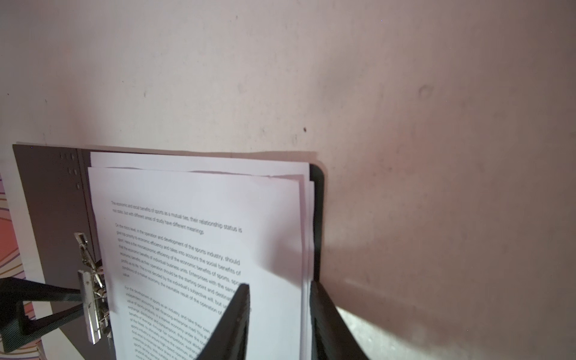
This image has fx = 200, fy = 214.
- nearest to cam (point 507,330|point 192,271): point 507,330
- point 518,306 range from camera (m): 0.07
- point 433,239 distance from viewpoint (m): 0.07
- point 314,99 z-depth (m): 0.09
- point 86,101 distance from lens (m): 0.18
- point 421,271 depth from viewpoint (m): 0.08
